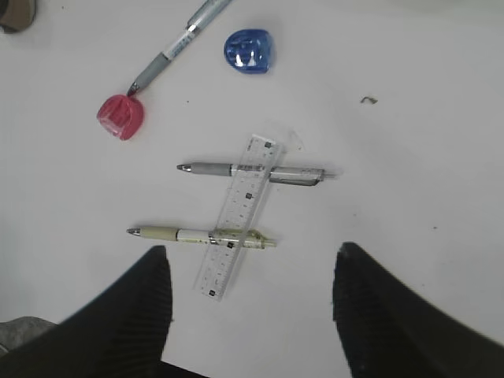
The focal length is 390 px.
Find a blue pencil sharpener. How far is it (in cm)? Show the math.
Location: (247, 49)
Endpoints: (224, 51), (271, 51)
Apparent span = 271 - 224 = 47 px
Physical span ≈ 4.1 cm
Depth = focal length · physical span / apparent span = 390 · 4.1 / 47 = 34.0 cm
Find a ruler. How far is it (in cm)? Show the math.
Location: (263, 151)
Endpoints: (204, 294), (267, 139)
Apparent span = √((267 - 204)² + (294 - 139)²) = 167 px
Physical span ≈ 15.9 cm
Depth = focal length · physical span / apparent span = 390 · 15.9 / 167 = 37.1 cm
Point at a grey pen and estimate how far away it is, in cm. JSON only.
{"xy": [205, 15], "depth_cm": 35.8}
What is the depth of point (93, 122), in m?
0.400
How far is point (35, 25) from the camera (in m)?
0.411
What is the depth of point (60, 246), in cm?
41.9
